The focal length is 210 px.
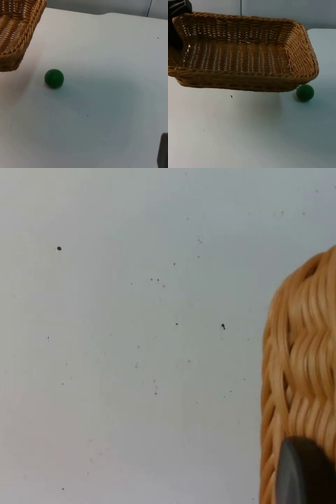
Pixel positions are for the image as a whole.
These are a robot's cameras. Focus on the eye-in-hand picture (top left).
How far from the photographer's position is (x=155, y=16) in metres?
0.768

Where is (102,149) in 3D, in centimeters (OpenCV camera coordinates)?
(3.5, 12.7, 40.6)

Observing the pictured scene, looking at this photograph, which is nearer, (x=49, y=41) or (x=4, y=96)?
(x=4, y=96)

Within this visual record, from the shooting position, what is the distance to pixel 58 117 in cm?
45.3

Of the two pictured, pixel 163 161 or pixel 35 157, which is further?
pixel 35 157

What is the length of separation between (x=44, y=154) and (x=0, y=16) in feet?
1.092

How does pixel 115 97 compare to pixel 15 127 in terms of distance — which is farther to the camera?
pixel 115 97

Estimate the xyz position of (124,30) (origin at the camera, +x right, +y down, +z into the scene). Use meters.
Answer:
(0.128, -0.170, 0.682)

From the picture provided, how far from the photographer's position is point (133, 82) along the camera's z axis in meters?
0.528

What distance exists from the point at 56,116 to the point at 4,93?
0.135m

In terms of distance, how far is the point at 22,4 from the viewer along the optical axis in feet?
1.631

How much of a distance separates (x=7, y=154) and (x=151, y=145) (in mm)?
274

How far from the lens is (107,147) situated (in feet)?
1.344

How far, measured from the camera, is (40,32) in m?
0.657

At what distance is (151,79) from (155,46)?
0.459 feet

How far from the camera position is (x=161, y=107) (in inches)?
18.82

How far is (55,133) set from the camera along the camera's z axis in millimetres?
428
